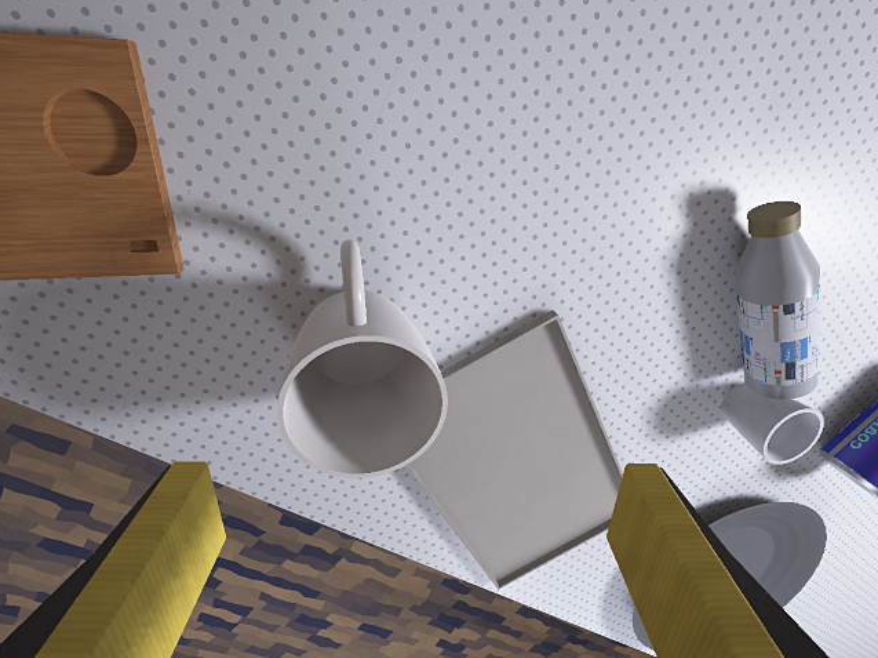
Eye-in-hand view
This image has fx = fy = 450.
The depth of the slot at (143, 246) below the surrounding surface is 0.4 cm.
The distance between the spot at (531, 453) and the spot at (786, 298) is 22.1 cm.
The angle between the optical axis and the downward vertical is 28°.
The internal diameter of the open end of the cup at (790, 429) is 4.9 cm.
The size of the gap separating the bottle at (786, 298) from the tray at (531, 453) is 12.6 cm.
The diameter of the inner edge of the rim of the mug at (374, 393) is 8.2 cm.
